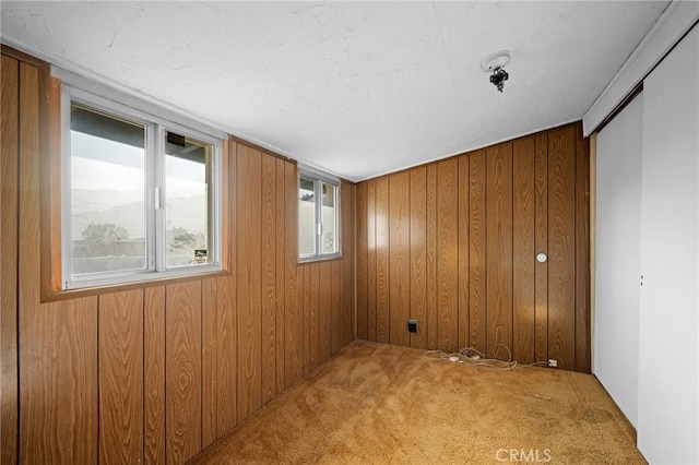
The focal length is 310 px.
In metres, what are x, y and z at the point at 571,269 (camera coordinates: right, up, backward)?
(2.13, -0.35, -2.98)

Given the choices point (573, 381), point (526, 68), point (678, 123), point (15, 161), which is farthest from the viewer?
point (573, 381)

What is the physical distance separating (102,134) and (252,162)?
96 centimetres

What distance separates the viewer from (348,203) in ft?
13.2

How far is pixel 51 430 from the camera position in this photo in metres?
1.29

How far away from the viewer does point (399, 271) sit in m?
3.84

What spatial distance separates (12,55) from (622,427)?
3.82m

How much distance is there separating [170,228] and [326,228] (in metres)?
1.98

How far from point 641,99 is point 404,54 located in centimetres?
165

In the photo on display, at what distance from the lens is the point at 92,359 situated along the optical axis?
55.9 inches

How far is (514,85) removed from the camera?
6.53 ft

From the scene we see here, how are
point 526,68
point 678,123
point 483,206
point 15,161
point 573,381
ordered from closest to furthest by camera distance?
point 15,161
point 678,123
point 526,68
point 573,381
point 483,206

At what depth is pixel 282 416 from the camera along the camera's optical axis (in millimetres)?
2281

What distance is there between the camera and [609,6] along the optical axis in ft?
4.38

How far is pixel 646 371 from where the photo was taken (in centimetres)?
176

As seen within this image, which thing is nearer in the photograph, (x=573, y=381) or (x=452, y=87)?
(x=452, y=87)

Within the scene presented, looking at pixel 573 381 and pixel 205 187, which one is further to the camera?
pixel 573 381

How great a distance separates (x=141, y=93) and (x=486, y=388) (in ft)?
10.6

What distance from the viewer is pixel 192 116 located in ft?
6.10

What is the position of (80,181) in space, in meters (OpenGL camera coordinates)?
(-1.25, 0.24, -1.45)

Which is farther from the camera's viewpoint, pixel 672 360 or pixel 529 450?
pixel 529 450

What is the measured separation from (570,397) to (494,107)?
236 cm

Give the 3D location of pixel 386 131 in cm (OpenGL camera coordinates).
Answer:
(30, 82, -251)
